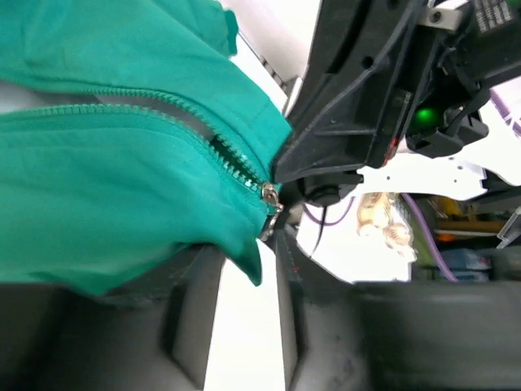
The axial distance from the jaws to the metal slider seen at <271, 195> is 0.8 inches.
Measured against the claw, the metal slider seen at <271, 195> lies right.
